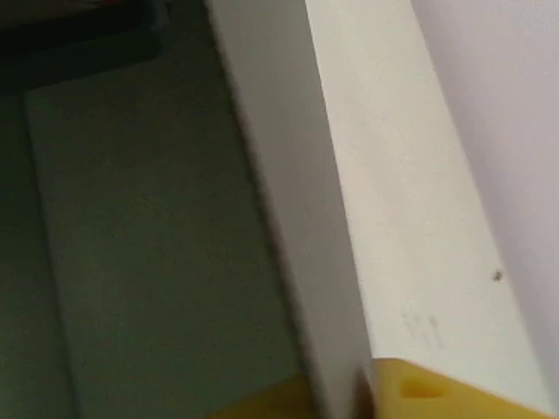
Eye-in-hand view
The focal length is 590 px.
How far is the surface at x=432, y=39 from the surface at x=544, y=168? Answer in centimetres.

I'd say 13.0 cm.

Nearer to camera: the surface at x=432, y=39, or the surface at x=18, y=168?

The surface at x=18, y=168, by the look of it.

So how much further back is the surface at x=544, y=168 than the surface at x=347, y=53, then? Answer in centimetres.

My estimate is 9.6 cm.

What's the camera depth reading for the surface at x=383, y=215? Answer in centimetres.

The depth is 32.2 cm.

What's the depth of the surface at x=538, y=30 in this frame? Answer in centimetres.

38.7 cm, roughly.

How far off is the surface at x=18, y=168 from the surface at x=347, y=53? Answer in centimetres.

It's about 21.8 cm.

